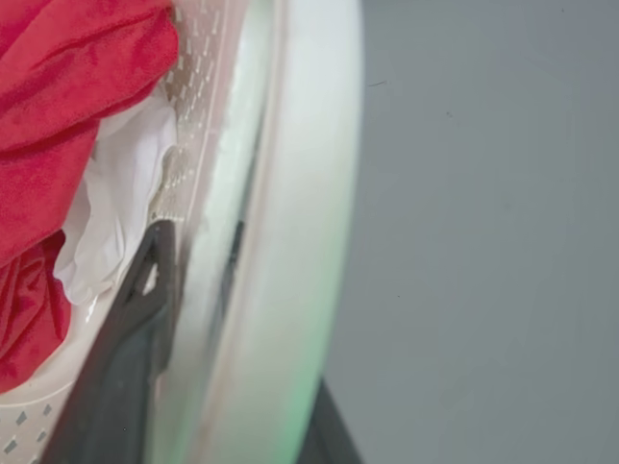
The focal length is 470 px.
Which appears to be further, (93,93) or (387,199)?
(387,199)

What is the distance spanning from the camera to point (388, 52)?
1.588ft

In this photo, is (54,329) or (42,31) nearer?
(42,31)

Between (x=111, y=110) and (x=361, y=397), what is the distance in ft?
1.07

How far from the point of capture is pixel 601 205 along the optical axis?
1.716ft

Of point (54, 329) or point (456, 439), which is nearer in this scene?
point (54, 329)

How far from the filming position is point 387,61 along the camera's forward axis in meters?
0.48

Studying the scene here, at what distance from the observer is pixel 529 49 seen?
0.53 metres

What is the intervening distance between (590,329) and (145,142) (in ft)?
1.46

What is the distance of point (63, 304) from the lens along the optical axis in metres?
0.21

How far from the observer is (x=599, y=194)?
52.4 centimetres

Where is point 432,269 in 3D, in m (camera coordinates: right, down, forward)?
(0.104, 0.032, 0.459)

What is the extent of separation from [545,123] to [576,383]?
0.24 m

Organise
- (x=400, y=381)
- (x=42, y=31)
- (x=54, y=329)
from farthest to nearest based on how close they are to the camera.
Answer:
(x=400, y=381), (x=54, y=329), (x=42, y=31)

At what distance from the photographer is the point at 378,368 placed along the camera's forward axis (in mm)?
429

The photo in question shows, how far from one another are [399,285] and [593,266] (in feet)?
0.63

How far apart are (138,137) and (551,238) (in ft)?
1.37

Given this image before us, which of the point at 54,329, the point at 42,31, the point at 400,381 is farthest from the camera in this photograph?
the point at 400,381

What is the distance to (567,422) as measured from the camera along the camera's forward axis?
0.47m

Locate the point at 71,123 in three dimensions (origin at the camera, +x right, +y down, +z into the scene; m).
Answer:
(-0.094, -0.043, 0.171)

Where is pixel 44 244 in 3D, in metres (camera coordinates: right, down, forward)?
(-0.121, 0.006, 0.199)

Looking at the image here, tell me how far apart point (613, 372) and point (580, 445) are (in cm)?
7.3

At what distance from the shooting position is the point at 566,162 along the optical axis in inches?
20.43
